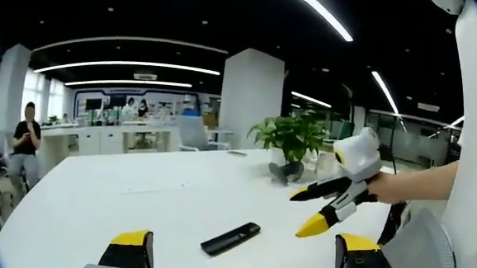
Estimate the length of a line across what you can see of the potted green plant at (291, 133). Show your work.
Actual size ≈ 28.3 cm
Edges: (271, 152), (312, 115)
Apparent size = √((312 - 271)² + (152 - 115)²) = 55 px
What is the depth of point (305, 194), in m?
0.30
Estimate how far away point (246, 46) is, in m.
3.04
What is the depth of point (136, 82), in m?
4.23
